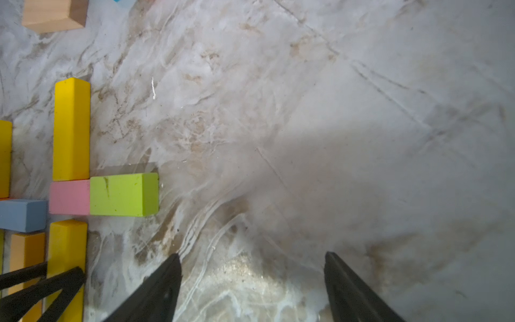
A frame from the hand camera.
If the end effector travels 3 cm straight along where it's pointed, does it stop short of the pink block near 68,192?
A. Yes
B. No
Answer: A
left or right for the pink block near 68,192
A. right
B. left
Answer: B
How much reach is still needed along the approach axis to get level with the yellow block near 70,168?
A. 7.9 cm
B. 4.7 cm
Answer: A
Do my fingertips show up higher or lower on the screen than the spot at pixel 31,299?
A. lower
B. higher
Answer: B
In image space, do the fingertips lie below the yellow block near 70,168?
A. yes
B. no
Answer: A
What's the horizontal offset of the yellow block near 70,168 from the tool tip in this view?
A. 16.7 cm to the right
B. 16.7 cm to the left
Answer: B
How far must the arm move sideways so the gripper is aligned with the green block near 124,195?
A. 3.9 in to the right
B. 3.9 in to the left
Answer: B
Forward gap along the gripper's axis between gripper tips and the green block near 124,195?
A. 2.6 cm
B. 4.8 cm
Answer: B
